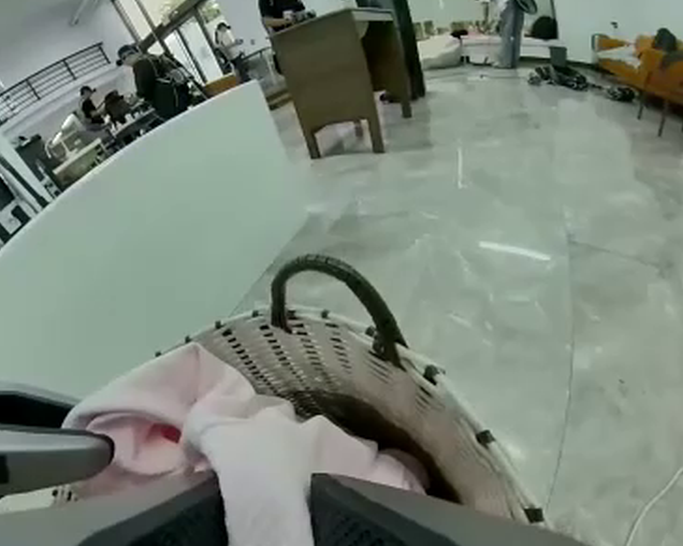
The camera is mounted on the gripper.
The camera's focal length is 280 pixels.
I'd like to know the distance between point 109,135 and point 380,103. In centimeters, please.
Around 307.9 cm
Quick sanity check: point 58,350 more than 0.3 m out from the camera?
Yep
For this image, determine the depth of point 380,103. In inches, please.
Around 104.9 in
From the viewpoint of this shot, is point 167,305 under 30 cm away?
Nope
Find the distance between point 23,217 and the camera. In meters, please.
Around 0.682 m
